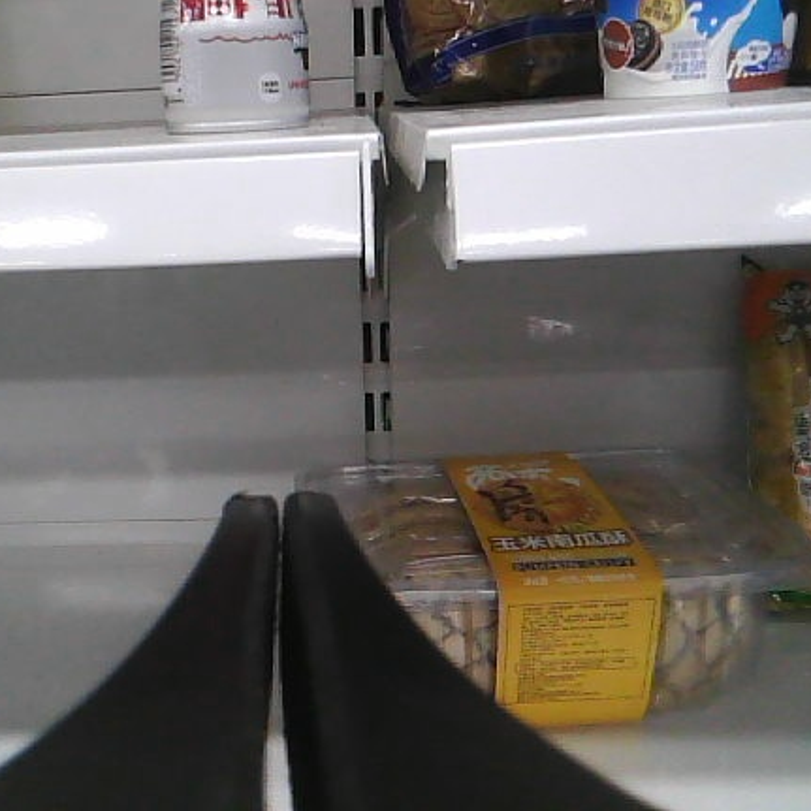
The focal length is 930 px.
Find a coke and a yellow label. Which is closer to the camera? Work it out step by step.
Coke: pixel (230, 21), depth: about 31.1 cm
Yellow label: pixel (561, 569), depth: about 42.8 cm
Compare the depths: 31.1 < 42.8
Answer: coke
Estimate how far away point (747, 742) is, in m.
0.434
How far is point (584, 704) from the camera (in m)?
0.445
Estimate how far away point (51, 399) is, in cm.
64.4
